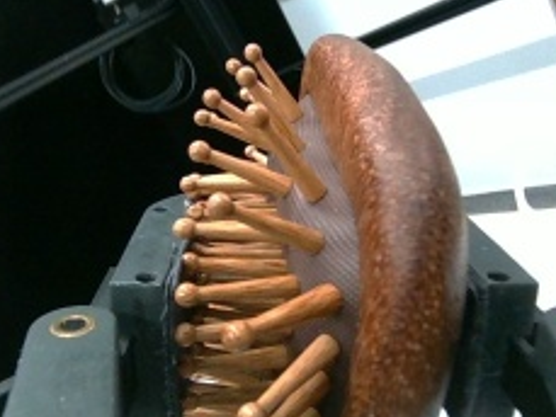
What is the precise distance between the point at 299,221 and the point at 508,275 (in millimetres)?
34

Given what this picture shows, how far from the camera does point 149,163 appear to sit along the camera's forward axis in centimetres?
148.3

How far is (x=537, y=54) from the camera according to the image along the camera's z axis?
130.9 centimetres

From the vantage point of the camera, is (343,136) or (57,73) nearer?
(343,136)

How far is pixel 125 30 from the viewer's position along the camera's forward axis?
1.368 m

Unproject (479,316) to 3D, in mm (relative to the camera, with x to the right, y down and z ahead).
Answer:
(30, 16, 82)

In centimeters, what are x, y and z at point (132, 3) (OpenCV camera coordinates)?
(-39.4, -55.4, 139.6)

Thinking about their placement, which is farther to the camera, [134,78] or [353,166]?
[134,78]

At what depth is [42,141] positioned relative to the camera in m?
1.276

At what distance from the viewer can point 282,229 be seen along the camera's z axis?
9.0 centimetres

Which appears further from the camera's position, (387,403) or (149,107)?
(149,107)

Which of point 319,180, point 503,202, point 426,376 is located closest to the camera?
point 426,376

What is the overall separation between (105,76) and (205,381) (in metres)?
1.440

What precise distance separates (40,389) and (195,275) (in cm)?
3.7

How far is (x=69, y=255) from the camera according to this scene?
132.2 centimetres

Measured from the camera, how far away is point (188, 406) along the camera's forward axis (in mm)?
88

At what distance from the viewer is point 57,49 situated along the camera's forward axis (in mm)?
1291

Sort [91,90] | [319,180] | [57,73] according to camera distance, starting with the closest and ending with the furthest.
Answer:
[319,180] < [57,73] < [91,90]

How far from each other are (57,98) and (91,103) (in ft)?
0.310

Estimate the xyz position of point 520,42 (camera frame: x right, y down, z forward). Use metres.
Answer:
(0.594, -0.410, 1.319)

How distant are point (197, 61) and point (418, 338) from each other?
155.1 centimetres

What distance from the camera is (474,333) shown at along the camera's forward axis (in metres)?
0.083

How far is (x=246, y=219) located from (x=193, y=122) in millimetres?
1521
